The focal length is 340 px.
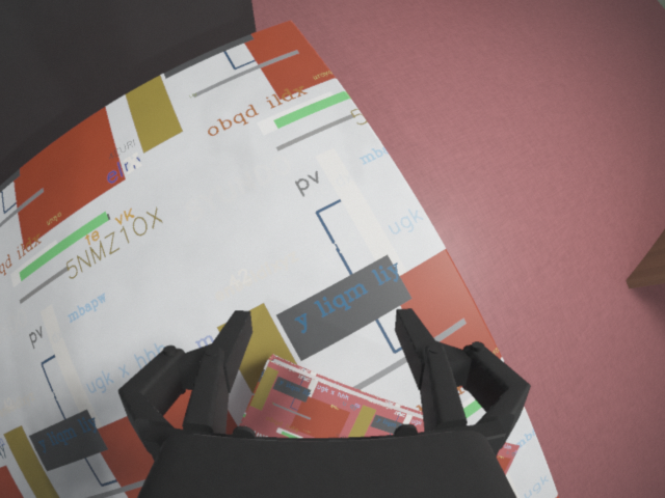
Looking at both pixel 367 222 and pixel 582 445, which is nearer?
pixel 367 222

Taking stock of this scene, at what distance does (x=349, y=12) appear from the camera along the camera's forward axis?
44.30 inches

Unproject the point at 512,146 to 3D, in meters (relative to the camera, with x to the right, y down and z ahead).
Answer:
(0.638, -0.360, 1.062)

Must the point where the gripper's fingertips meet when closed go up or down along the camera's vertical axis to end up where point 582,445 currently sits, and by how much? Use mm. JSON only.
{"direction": "down", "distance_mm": 689}

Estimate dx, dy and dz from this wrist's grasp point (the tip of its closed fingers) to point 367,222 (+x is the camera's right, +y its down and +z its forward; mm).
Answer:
(26, -47, 76)

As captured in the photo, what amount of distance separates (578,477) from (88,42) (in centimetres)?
172.2

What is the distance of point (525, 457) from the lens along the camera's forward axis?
19.4cm

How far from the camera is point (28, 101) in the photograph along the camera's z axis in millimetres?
263

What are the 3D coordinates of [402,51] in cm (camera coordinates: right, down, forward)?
(26.2, -72.7, 110.2)

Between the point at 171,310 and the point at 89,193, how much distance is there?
11.1cm

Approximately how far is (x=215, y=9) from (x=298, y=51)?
0.19m

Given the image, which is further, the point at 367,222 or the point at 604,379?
the point at 604,379

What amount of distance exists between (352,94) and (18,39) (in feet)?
3.21

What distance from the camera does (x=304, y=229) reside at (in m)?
0.21

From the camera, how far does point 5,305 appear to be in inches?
7.19

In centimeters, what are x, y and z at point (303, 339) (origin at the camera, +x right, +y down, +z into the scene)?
(-1.7, 5.4, 20.0)

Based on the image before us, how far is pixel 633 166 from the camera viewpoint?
112.4cm

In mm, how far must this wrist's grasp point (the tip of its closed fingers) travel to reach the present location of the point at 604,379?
1365

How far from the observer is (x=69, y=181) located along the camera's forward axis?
0.21 meters

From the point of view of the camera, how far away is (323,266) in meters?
0.21

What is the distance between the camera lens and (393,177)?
224 mm

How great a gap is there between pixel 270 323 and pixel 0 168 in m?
0.46

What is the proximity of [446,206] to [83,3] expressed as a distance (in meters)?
0.99
